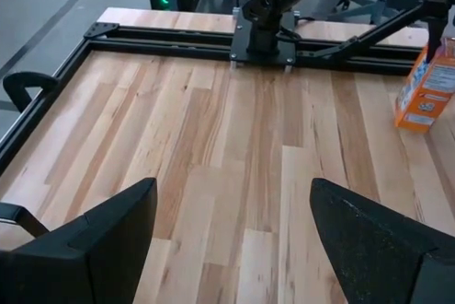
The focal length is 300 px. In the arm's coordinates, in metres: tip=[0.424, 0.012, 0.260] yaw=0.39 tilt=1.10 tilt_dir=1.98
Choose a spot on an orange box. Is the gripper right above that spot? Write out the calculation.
Orange box: pixel (436, 77)
Spot straight below the gripper: below the image
Error right in the image ≈ 0.288 m
Error up in the image ≈ 0.275 m
Image right, in the arm's axes = (cos(yaw), sin(yaw)) = (cos(0.39), sin(0.39)) = (0.925, 0.380)
Image up, in the arm's axes = (-sin(yaw), cos(yaw)) = (-0.380, 0.925)
Move = error right * image right + error up * image up = 0.288 * (0.925, 0.380) + 0.275 * (-0.380, 0.925) = (0.162, 0.364) m
New position = tip + move = (0.424, 0.012) + (0.162, 0.364) = (0.586, 0.376) m
Distance to move = sqrt(0.162^2 + 0.364^2) = 0.398 m
Lined up (within 0.02 m)? 0.398 >= 0.02, so no
